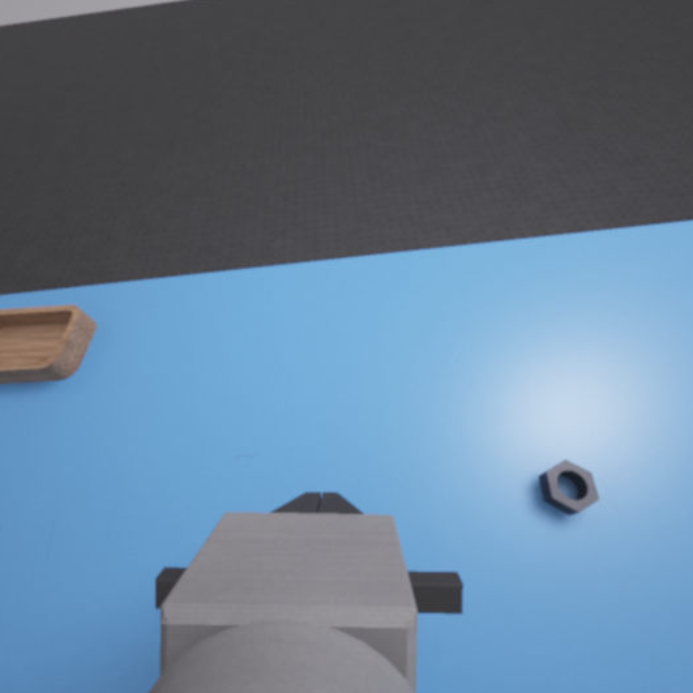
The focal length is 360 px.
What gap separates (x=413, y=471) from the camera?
9.26 inches

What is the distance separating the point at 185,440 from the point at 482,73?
8.334 feet

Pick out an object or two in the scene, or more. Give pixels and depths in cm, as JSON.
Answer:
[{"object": "tray", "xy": [34, 343], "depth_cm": 31.7}, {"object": "nut", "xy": [580, 483], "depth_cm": 21.7}]

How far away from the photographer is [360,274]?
32.9 cm

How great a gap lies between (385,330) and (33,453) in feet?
0.92

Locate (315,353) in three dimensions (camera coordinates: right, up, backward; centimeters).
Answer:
(-2.5, -0.5, -29.0)

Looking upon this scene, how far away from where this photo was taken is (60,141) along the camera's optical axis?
6.649 feet

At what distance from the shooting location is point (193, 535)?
0.23 metres

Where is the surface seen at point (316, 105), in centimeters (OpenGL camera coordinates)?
(-16.6, 135.1, -198.8)

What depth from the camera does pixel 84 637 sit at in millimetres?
205

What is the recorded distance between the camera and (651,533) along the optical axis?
206 millimetres

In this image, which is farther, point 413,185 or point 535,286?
point 413,185

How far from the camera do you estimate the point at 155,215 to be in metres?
1.58

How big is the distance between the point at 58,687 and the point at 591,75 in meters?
2.78

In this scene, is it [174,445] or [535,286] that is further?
[535,286]

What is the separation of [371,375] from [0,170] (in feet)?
8.77

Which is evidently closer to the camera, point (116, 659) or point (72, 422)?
point (116, 659)

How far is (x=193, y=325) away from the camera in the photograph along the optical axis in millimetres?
316
